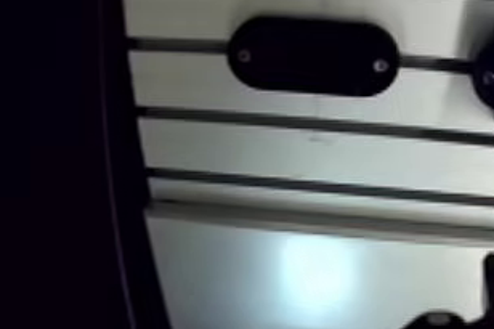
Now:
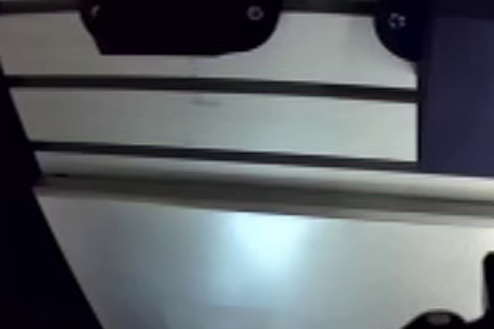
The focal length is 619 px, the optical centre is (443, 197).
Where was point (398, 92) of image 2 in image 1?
[484, 136]
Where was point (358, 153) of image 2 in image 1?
[443, 188]
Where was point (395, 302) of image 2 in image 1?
hidden
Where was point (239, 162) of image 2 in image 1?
[340, 194]
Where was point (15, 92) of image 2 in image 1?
[142, 121]
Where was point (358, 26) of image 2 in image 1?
[458, 82]
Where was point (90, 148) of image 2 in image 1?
[204, 177]
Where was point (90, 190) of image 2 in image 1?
[199, 214]
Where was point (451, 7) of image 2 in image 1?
out of view
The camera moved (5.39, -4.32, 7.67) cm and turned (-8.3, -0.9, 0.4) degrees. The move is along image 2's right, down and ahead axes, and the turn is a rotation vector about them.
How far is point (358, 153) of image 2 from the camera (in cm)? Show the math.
Same point in image 1: (443, 188)
Lens distortion: small
Corrected for the turn = (443, 188) rotated by (8.3, 0.9, -0.4) degrees = (452, 97)
Shift in x = 452 - 358 = 94 px
Pixels from centre = 452 - 443 = 9 px
Depth = (focal length * move right - pixels from centre * move ahead) / shift = (619 * 5.39 - 9 * 7.67) / 94 = (3336.41 - 69.03) / 94 = 3267.38 / 94 = 34.8 cm
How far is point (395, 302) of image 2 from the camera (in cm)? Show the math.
Same point in image 1: hidden, so can't triangulate
Depth ≈ 42.7 cm
